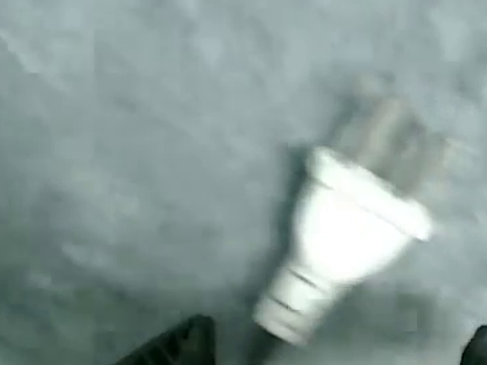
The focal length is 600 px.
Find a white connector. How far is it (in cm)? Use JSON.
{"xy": [357, 217], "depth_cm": 11.8}
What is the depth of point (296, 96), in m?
0.119
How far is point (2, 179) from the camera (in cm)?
13.1
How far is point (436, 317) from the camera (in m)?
0.133
